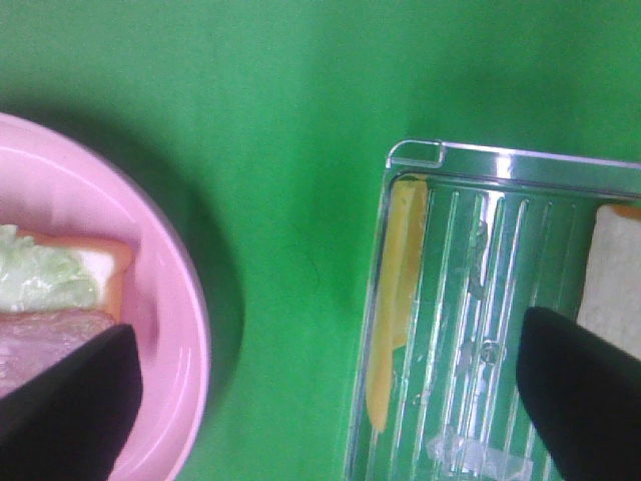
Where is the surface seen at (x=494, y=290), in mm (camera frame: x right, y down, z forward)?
(86, 33, 249)

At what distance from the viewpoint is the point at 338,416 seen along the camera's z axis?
0.849 ft

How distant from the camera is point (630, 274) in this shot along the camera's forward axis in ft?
0.674

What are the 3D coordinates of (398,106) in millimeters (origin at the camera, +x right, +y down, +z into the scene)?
(37, -55, 239)

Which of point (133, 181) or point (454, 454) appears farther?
point (454, 454)

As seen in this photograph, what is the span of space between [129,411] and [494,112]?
0.661 ft

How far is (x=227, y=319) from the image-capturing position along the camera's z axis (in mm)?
253

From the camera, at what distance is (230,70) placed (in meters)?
0.237

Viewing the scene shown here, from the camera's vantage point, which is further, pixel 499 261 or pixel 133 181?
pixel 499 261

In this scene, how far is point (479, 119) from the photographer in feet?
0.787

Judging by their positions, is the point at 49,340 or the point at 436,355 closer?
the point at 49,340

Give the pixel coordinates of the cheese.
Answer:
(396, 302)

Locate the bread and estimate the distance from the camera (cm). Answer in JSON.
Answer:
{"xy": [613, 272], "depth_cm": 21.5}

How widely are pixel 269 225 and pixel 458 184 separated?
0.309 ft

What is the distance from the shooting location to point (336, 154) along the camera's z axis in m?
0.242

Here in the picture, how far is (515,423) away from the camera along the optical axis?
257 millimetres

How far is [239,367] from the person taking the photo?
0.840 feet

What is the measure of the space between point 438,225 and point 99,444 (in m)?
0.182

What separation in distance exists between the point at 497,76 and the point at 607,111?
55 millimetres
